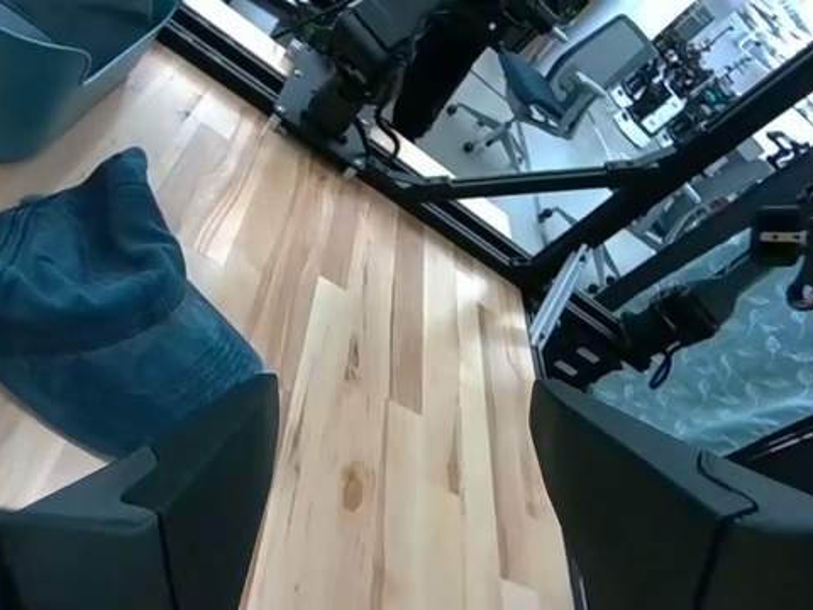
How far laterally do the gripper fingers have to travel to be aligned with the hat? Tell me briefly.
Should be 186 millimeters left.
